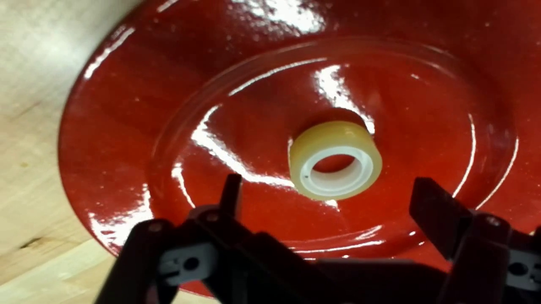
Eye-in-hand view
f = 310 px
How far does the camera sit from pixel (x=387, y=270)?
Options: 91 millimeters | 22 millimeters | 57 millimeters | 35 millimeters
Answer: 91 millimeters
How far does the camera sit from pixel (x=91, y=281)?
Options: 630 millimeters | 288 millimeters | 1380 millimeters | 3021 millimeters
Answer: 288 millimeters
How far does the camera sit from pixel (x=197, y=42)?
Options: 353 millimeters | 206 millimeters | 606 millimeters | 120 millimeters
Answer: 120 millimeters
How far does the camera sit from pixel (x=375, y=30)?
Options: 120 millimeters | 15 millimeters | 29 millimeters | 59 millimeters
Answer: 120 millimeters
